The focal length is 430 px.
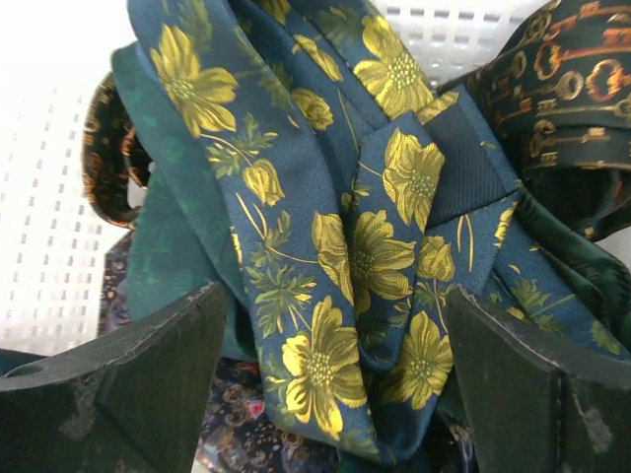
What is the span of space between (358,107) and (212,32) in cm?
6.6

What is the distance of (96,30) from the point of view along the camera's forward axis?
0.24 m

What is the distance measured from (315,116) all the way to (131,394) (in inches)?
5.17

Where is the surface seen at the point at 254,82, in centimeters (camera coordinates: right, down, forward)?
(-2.1, -5.5, 15.4)

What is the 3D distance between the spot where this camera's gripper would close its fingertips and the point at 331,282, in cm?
1.8

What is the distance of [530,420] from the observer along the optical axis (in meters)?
0.08

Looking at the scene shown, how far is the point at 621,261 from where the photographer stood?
17.6 cm

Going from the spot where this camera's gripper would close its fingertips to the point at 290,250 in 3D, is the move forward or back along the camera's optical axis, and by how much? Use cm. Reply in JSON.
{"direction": "forward", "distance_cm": 2.6}

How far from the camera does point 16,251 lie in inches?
9.04

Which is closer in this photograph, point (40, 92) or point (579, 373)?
point (579, 373)

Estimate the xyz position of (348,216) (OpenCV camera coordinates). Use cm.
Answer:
(1.4, -0.9, 18.3)

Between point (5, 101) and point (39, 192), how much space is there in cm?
4.7

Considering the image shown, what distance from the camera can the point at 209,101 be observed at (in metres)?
0.17

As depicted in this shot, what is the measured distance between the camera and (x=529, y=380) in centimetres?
8.0

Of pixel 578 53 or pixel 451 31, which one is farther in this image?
pixel 451 31

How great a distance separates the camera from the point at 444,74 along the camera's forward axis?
21.1 centimetres

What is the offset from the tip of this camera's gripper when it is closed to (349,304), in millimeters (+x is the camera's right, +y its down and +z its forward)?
(7, 6, 15)

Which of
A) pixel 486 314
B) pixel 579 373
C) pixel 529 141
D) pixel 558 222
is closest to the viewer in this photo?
pixel 579 373

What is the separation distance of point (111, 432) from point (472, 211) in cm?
15.3

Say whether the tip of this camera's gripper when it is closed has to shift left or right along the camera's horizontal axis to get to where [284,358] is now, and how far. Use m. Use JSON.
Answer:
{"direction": "left", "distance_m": 0.019}

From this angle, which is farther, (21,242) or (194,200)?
(21,242)

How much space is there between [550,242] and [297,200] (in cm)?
11.4

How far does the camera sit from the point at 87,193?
0.24 m

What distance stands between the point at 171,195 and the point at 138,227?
22 millimetres

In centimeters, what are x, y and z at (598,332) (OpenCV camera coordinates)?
(11.4, 3.9, 16.2)

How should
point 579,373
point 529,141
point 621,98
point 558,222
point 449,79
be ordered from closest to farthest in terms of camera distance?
point 579,373, point 621,98, point 529,141, point 558,222, point 449,79

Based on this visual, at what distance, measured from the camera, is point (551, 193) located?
0.606ft
